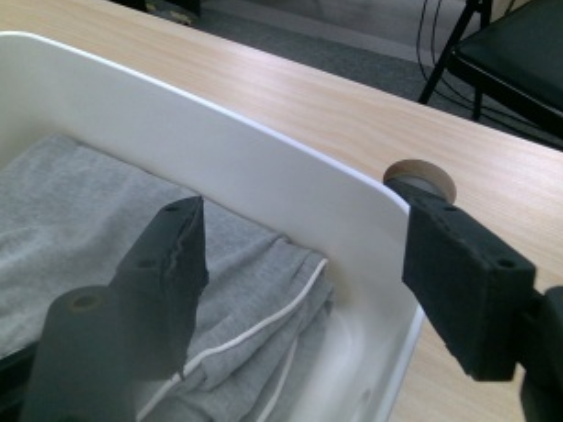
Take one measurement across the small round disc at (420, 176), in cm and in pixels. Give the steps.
Actual span ≈ 4.6 cm
Opposite edges: (391, 167), (456, 187)
Apparent span = √((456 − 391)² + (187 − 167)²) = 68 px
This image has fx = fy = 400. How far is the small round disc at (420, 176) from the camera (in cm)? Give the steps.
Distance from the camera = focal length × actual span ÷ apparent span = 400 × 4.6 ÷ 68 = 27.1 cm
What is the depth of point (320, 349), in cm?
21.2
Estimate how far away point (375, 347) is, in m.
0.203
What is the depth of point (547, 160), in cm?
29.0
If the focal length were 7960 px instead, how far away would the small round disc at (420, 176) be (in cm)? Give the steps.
Distance from the camera = focal length × actual span ÷ apparent span = 7960 × 4.6 ÷ 68 = 538.5 cm
